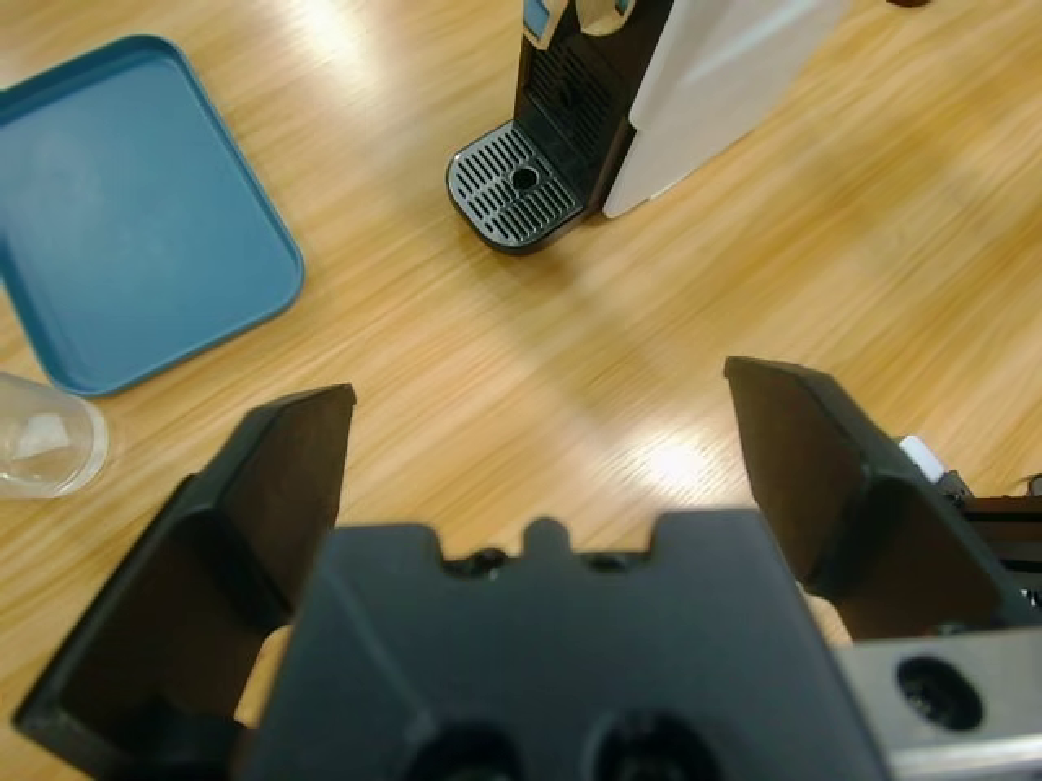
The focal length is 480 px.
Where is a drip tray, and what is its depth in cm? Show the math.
Pixel: (508, 191)
Endpoints: (470, 145), (546, 236)
Size in pixels = sqrt((546 - 470)^2 + (236 - 145)^2) = 119 px
Actual size ≈ 8.4 cm
Depth = focal length * actual size / size in pixels = 480 * 8.4 / 119 = 33.9 cm
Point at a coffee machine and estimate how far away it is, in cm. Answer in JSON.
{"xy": [635, 96], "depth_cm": 24.6}
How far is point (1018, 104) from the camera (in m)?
0.46
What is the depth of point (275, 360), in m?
0.32
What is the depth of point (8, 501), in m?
0.28
